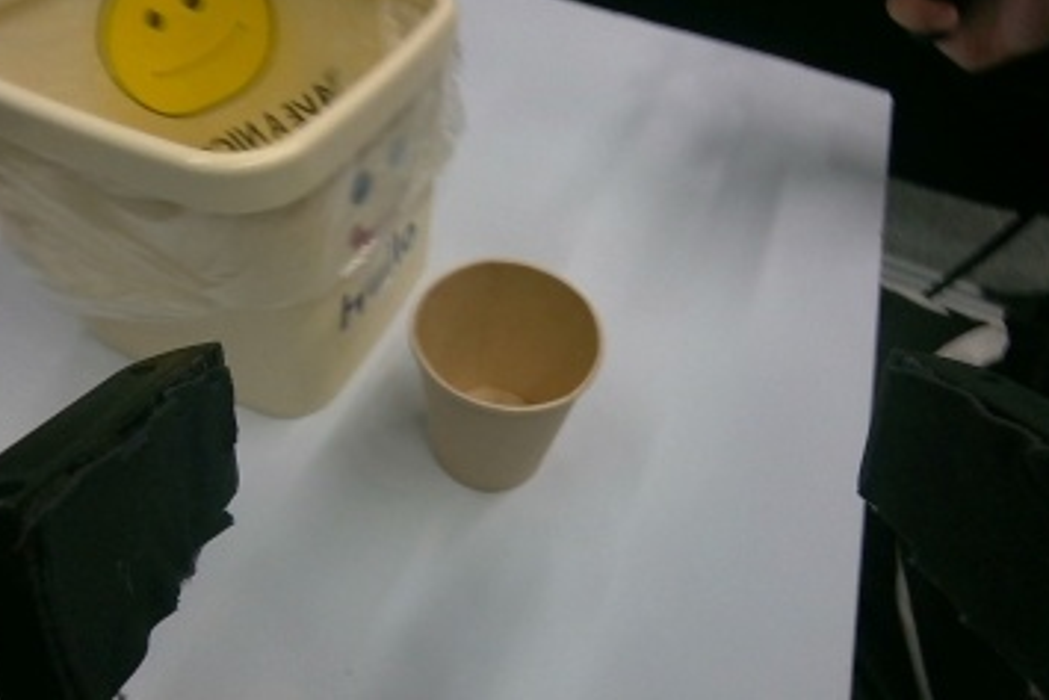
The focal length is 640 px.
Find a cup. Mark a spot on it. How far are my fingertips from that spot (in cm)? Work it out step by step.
Where the fingertips would meet: at (542, 388), depth ≈ 11.4 cm
Cup: at (506, 329), depth ≈ 28.9 cm
Forward = object depth − fingertip depth = 28.9 − 11.4 = 17.5 cm
Right of the fingertips ≈ -0.1 cm
Down from the fingertips ≈ -1.5 cm
Straight-line distance = √(forward² + right² + down²) = √(17.5² + (-0.1)² + (-1.5)²) = 17.6 cm
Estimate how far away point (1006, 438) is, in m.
0.07
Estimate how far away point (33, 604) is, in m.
0.05
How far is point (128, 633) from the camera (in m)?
0.06
